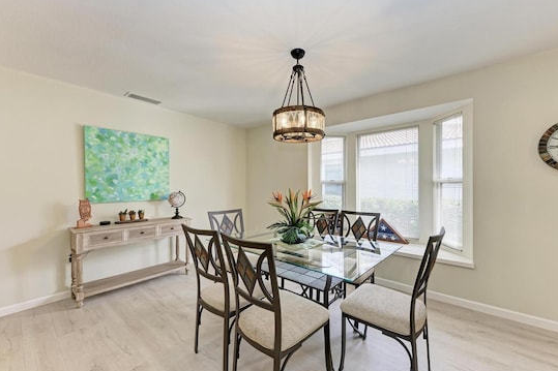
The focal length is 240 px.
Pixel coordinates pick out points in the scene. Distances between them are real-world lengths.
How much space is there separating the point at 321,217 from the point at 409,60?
1.86 metres

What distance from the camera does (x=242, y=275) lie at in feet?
5.08

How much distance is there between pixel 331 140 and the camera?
397 cm

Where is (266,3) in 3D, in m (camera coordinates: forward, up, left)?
(1.56, 1.16, 0.07)

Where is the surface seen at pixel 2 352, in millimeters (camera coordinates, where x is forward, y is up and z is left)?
(2049, -1296, 2117)

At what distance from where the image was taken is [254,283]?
4.84ft

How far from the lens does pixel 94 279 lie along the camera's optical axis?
10.4 ft

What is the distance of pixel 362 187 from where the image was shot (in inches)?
147

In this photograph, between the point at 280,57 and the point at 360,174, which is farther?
the point at 360,174

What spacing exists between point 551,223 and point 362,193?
80.8 inches

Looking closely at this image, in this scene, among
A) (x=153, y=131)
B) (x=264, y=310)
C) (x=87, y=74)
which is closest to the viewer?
(x=264, y=310)

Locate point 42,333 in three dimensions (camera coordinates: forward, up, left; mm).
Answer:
(2308, -1303, 2058)

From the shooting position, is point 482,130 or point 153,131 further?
point 153,131

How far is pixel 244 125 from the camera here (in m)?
4.68

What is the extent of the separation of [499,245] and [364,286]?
1540mm

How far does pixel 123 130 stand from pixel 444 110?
13.2ft

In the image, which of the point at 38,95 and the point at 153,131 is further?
the point at 153,131

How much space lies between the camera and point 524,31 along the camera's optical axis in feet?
5.65

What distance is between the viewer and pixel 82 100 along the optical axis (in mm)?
3060

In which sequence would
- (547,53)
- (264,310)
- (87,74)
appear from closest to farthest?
(264,310)
(547,53)
(87,74)

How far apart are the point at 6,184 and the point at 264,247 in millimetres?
2998

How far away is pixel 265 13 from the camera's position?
1648mm

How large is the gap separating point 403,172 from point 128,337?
3.57 metres
